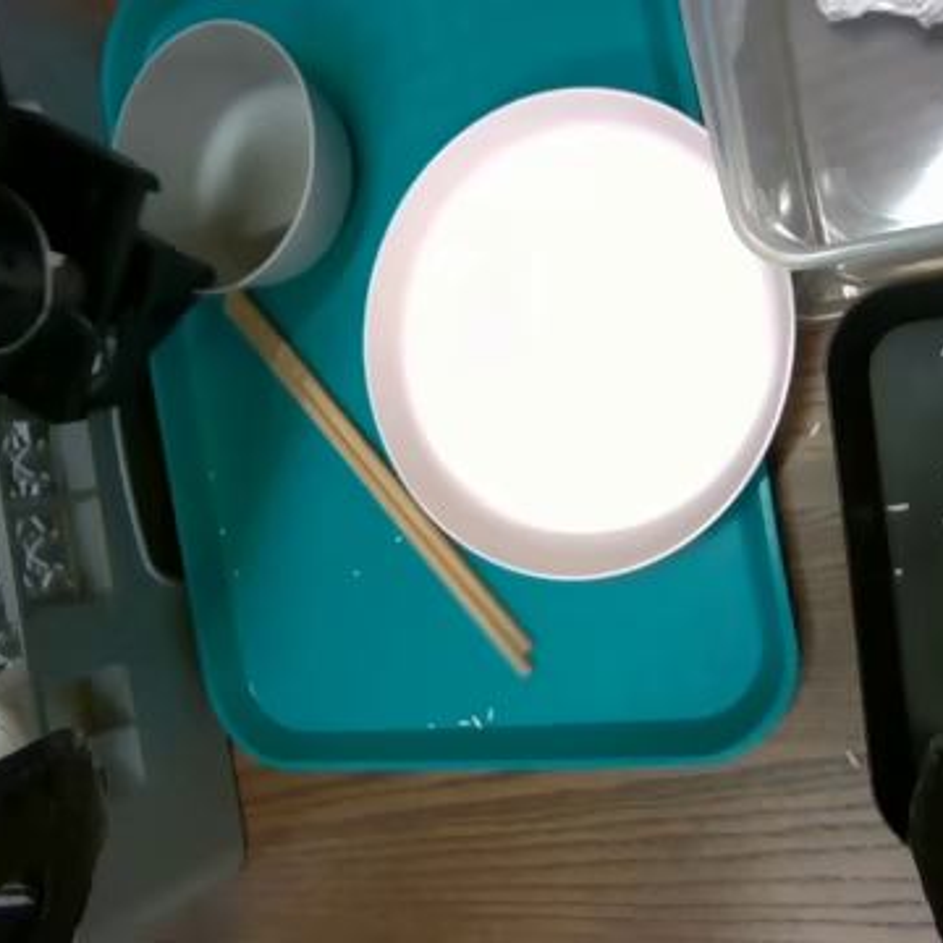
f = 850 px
end effector to the white plate at column 582, row 318 axial: 270 millimeters.
the white plate at column 582, row 318 lateral displacement: 30 millimeters right.
left/right shift for the white cup at column 229, row 129: 141 millimeters left.
